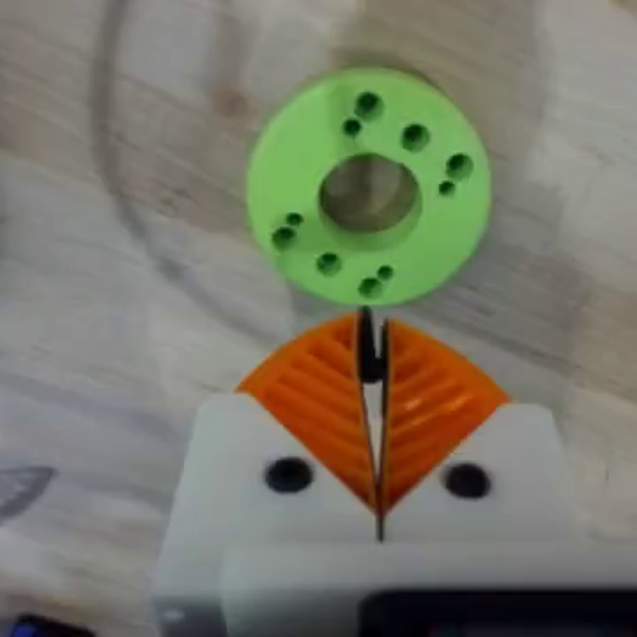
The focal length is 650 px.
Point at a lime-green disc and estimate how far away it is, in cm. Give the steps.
Location: (372, 112)
Endpoints: (248, 185), (489, 185)
Size in pixels = 489 - 248 = 241 px
True size: about 8.6 cm
Depth = focal length * true size / size in pixels = 650 * 8.6 / 241 = 23.2 cm
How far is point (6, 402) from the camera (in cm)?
29.8
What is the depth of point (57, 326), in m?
0.279
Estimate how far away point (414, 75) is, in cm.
23.1
